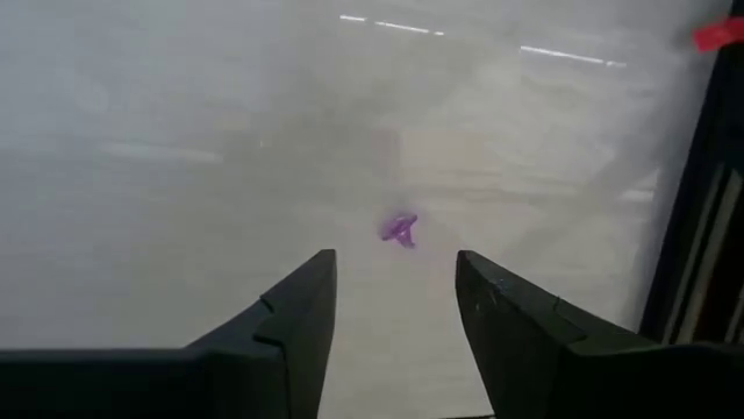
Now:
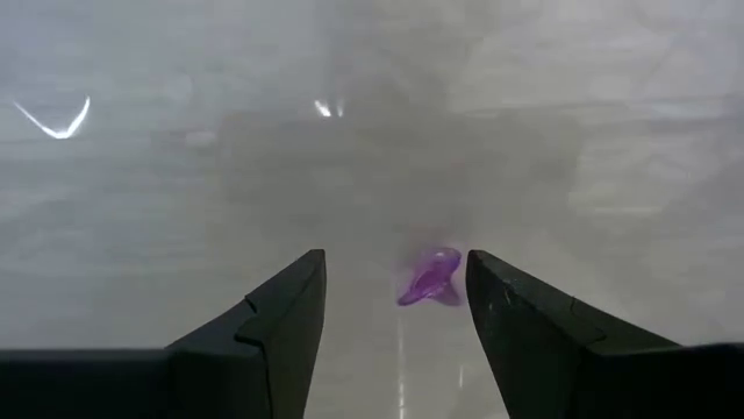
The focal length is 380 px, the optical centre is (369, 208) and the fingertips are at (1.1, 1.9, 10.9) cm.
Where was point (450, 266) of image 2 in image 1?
[409, 221]
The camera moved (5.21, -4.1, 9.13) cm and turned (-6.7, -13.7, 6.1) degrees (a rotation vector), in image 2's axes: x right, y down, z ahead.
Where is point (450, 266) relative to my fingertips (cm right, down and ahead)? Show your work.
Match in image 1: (409, 221)
Lens distortion: small
With the camera's turn undone = (409, 221) rotated by (6.7, 13.7, -6.1) degrees = (504, 166)
Parallax in y = 166 - 266 = -100 px
Pixels from centre = 166 - 208 = -42 px
Depth = (focal length * move down - pixels from centre * move ahead) / parallax = (380 * (-4.1) - (-42) * 9.13) / (-100) = (-1558 - (-383.46)) / (-100) = -1174.54 / (-100) = 11.7 cm
Right of the camera = (x - centre x) * depth / focal length = (450 - 369) * 11.7 / 380 = 2.5 cm
Down from the camera = (y - centre y) * depth / focal length = (266 - 208) * 11.7 / 380 = 1.8 cm
From the fingertips = (right, down, depth) - fingertips = (2.5, 1.8, 11.7) - (1.1, 1.9, 10.9) = (1.4, -0.1, 0.8) cm
Between the fingers? maybe
